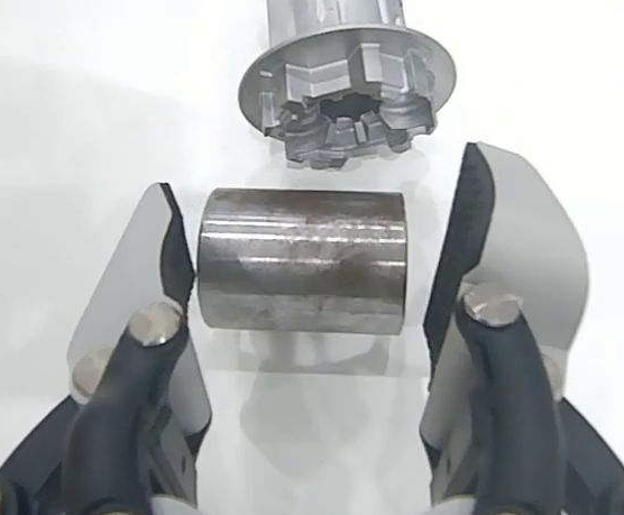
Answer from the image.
Comparing how far pixel 58,16 and the steel cylinder at 302,257 are from the camera, the farther is pixel 58,16.
Looking through the camera, pixel 462,406 is about 86 millimetres away.
Of pixel 620,248 and pixel 484,394, the one with the larger depth is pixel 620,248.
The depth at pixel 48,235 is 179 millimetres.
